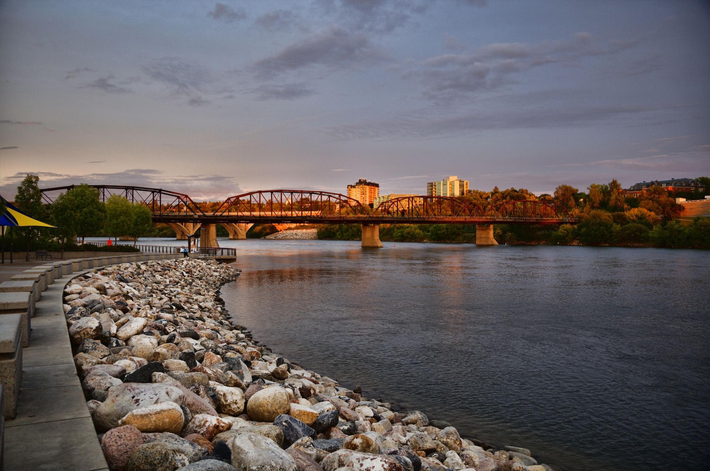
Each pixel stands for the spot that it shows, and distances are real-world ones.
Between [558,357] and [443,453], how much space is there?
1107 cm

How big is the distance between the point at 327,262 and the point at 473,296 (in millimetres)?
43372

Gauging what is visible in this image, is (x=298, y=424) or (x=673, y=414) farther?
(x=673, y=414)

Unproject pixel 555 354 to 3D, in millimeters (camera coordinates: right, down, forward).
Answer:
(7666, 4536, 18844)

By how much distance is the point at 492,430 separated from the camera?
11.8 m

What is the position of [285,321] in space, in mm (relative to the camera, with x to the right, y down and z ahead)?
(-3644, 4516, 26000)

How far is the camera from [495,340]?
69.1 feet

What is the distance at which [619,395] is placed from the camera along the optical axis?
46.8 feet

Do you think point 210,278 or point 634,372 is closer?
point 634,372

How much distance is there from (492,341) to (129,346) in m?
14.7

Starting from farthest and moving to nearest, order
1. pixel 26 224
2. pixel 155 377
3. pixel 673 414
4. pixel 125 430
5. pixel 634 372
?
pixel 26 224 > pixel 634 372 > pixel 673 414 > pixel 155 377 > pixel 125 430

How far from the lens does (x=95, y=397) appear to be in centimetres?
717

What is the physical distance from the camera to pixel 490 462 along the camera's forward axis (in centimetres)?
875

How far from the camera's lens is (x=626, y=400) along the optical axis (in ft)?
45.3

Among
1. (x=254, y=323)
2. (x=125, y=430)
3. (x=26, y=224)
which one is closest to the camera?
(x=125, y=430)

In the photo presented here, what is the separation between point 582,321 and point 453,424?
55.8ft

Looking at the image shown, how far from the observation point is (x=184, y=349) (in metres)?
12.3

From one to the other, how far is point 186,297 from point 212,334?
11.6 m

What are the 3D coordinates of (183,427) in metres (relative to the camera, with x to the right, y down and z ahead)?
(-2.24, 2.49, 6.41)

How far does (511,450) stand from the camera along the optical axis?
10453 mm

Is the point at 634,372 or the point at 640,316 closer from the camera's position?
the point at 634,372

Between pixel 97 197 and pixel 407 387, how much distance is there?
52.7 meters

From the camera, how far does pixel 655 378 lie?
1586 centimetres
